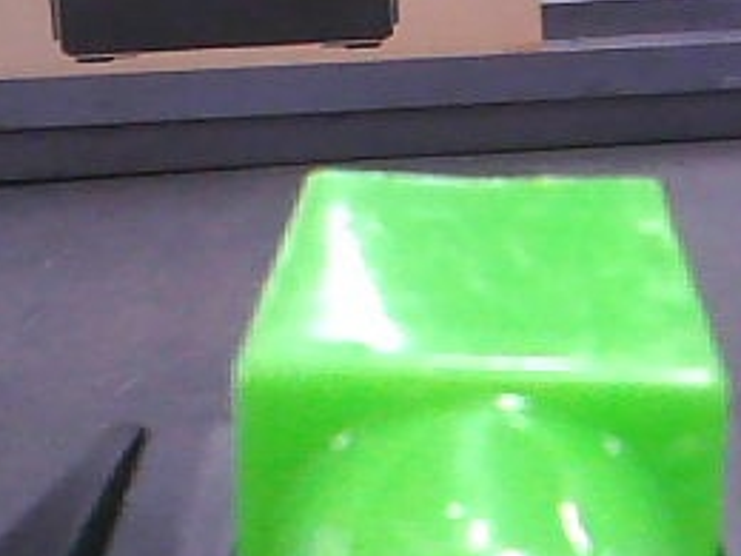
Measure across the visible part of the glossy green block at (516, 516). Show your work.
True span ≈ 3.1 cm
Edge pixels: (235, 516), (722, 516)
Apparent span = 722 - 235 = 487 px
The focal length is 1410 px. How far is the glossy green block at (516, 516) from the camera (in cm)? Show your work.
Depth = focal length · true span / apparent span = 1410 · 3.1 / 487 = 9.0 cm
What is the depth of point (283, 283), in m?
0.100
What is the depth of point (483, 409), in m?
0.089
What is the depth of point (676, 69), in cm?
101.7
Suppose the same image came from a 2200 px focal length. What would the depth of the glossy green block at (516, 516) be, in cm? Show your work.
Depth = focal length · true span / apparent span = 2200 · 3.1 / 487 = 14.0 cm
